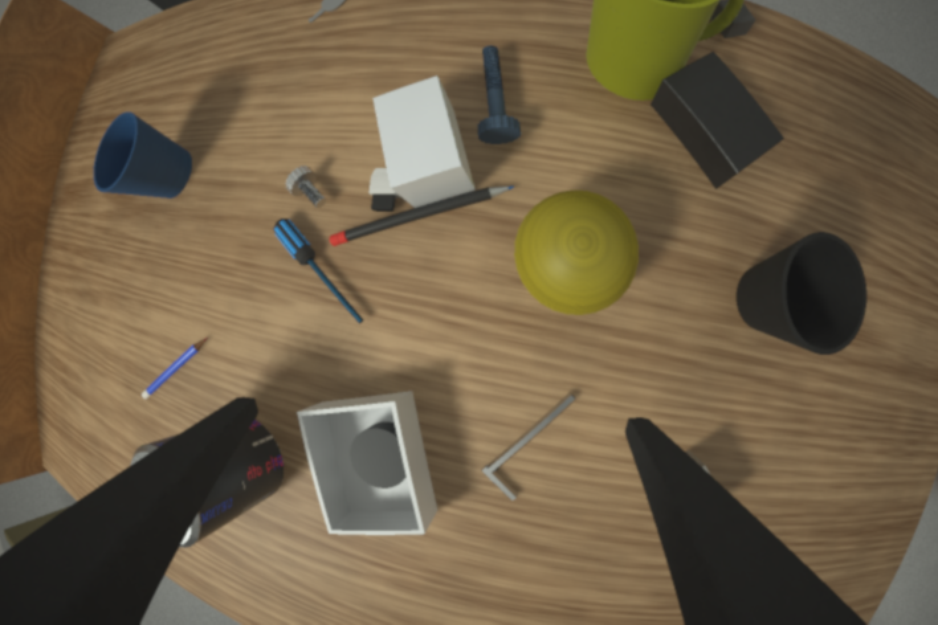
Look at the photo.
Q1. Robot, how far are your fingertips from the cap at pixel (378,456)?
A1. Measured from the fingertips, the cap at pixel (378,456) is 20 cm away.

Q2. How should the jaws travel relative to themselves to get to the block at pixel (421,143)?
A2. Along the gripper's own axes, the block at pixel (421,143) is offset from the fingertips by 3 cm left, 6 cm up and 18 cm forward.

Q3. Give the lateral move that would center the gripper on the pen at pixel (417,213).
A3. The horizontal offset in the image from the tool tip to the pen at pixel (417,213) is 4 cm left.

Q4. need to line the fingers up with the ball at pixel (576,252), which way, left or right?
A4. To bring the tool in line with the ball at pixel (576,252), nudge it right.

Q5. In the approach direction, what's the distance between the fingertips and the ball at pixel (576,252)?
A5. Looking down the gripper's axis, the fingertips are behind the ball at pixel (576,252) by 12 cm.

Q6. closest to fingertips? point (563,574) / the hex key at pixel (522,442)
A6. Of point (563,574) and the hex key at pixel (522,442), the manipulator's fingertips sit nearer to the hex key at pixel (522,442).

